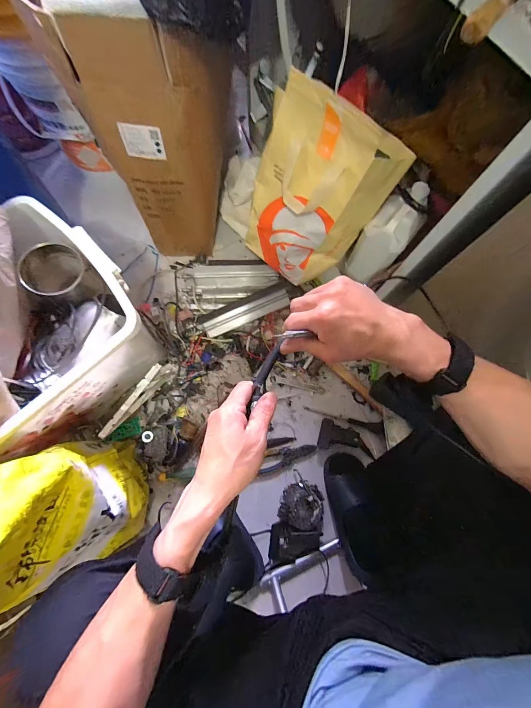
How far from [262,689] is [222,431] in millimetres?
328

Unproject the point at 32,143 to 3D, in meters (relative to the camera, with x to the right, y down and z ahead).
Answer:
(-0.799, -0.722, 0.946)

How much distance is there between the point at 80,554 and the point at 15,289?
19.36 inches

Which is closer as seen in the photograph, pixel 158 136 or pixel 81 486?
pixel 81 486

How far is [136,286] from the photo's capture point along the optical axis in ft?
3.033

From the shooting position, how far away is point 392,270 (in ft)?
2.192

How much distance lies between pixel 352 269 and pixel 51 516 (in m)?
0.811

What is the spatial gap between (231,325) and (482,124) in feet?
2.459

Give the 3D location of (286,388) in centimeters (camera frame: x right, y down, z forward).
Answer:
(6.0, 10.0, 80.4)

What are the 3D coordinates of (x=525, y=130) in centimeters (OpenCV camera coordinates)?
(33.0, -28.4, 35.0)

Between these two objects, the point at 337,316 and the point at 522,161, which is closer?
the point at 337,316

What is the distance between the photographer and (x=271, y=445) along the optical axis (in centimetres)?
75.3

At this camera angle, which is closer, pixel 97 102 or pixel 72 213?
pixel 97 102

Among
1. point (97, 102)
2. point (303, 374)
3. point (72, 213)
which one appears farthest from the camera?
point (72, 213)

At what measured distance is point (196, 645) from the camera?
1.129 feet

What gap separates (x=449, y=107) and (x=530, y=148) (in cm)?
45.3

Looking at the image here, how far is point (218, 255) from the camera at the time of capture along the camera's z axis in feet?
3.026

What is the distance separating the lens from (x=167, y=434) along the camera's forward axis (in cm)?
73.2

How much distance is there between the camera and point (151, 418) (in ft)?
2.403

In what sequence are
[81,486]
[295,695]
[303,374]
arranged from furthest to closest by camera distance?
[303,374] → [81,486] → [295,695]

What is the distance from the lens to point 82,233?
1.829ft

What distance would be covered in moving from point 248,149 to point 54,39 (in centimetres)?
68.9

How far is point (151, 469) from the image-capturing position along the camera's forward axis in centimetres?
72.5
